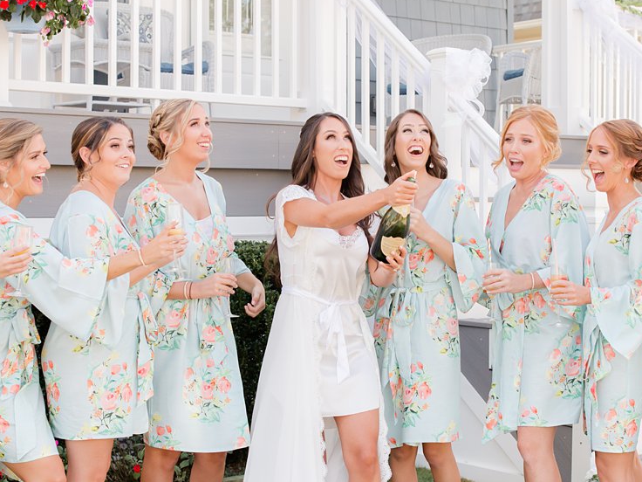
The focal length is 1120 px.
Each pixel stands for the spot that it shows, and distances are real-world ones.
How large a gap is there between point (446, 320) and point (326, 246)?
1.94 feet

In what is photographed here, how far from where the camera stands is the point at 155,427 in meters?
4.05

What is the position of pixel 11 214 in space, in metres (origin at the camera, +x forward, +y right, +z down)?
(3.50, -0.97, -0.08)

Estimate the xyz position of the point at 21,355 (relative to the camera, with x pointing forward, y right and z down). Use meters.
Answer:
(3.57, -0.96, 0.37)

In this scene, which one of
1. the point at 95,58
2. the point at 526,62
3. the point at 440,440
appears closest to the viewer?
the point at 440,440

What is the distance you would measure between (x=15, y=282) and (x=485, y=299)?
69.6 inches

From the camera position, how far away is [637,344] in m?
3.87

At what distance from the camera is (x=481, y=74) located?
598 cm

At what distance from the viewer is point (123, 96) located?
6230mm

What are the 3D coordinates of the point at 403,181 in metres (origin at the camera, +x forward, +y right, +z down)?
(3.63, 0.27, -0.19)

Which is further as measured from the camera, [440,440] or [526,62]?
[526,62]

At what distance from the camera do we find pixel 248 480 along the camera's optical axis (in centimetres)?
401

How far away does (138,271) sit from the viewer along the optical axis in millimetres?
3682

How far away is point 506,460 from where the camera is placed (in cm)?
554

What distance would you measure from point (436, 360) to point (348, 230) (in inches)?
24.0

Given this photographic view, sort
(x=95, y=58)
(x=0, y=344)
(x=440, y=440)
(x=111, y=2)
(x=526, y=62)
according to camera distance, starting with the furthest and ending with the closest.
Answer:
(x=526, y=62) → (x=95, y=58) → (x=111, y=2) → (x=440, y=440) → (x=0, y=344)

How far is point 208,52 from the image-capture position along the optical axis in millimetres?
8555

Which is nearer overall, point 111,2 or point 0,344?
point 0,344

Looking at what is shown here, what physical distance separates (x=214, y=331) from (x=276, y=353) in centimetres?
28

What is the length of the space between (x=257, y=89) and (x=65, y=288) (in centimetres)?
336

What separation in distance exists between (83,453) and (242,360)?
2064 mm

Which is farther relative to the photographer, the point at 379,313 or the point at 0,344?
the point at 379,313

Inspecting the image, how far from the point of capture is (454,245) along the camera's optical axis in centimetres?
417
